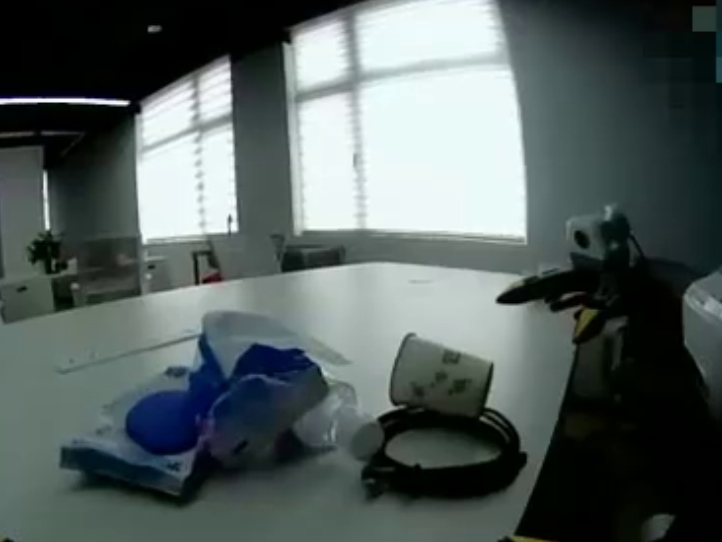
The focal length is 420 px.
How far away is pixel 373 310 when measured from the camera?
924 mm

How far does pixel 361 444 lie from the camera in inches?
10.93

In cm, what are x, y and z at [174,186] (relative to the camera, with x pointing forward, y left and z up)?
(426.7, 200.4, 101.1)

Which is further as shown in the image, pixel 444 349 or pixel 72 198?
pixel 72 198

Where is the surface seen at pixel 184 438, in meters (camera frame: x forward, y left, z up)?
(0.298, 0.142, -0.135)

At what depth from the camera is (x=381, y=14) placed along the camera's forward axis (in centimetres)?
272.8

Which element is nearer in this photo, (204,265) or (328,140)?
(328,140)

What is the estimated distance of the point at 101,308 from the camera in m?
0.981

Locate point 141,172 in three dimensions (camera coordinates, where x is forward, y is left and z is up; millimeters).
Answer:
(4567, 2612, 1328)

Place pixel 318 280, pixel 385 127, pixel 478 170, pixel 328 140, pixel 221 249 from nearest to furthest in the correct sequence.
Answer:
pixel 318 280 < pixel 221 249 < pixel 478 170 < pixel 385 127 < pixel 328 140

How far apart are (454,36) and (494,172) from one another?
97.9cm

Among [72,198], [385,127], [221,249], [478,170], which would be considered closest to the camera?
[221,249]

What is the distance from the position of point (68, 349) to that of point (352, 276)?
1125 mm

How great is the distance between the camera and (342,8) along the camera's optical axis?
2.878 metres

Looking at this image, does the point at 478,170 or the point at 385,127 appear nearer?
the point at 478,170

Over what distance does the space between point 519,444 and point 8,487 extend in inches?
16.42

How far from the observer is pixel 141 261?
2.632m

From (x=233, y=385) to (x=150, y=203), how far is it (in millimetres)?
5010

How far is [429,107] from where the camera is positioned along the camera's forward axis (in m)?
2.654

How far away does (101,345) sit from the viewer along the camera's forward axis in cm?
61.4

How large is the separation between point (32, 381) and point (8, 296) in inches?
111.22

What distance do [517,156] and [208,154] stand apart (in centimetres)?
293.5

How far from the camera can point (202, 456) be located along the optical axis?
0.899 ft
